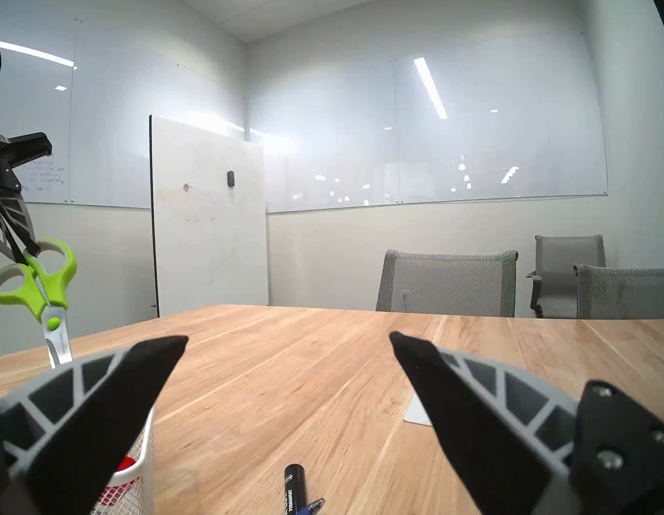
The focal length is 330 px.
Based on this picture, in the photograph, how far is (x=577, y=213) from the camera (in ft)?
7.246

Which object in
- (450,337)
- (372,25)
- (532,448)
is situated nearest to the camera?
(532,448)

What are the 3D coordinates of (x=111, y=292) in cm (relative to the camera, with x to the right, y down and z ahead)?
(-142.1, 23.3, 193.7)

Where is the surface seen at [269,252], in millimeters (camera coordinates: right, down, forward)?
(-605, -59, 3256)

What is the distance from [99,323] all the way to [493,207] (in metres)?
2.813

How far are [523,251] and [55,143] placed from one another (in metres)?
3.116

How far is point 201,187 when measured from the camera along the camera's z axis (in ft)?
7.567

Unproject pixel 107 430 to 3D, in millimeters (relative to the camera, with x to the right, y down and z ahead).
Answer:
(-51, 41, 66)

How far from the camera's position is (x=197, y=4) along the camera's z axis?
246.6 cm

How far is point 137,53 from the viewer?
2049 millimetres

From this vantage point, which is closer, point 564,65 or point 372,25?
point 564,65

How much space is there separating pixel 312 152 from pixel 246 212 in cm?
82.7

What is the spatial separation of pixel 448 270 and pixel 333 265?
6.214 feet

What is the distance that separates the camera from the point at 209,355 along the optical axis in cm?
62.0

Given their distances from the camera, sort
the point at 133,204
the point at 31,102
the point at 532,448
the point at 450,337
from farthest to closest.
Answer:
1. the point at 133,204
2. the point at 31,102
3. the point at 450,337
4. the point at 532,448

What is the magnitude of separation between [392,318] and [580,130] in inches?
88.25

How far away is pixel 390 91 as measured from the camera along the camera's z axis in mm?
2682

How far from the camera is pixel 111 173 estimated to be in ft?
6.314

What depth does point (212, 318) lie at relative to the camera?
94.0cm

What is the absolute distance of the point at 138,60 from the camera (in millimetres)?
2067

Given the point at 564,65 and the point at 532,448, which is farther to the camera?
the point at 564,65

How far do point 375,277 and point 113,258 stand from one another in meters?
1.998

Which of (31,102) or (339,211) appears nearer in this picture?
(31,102)
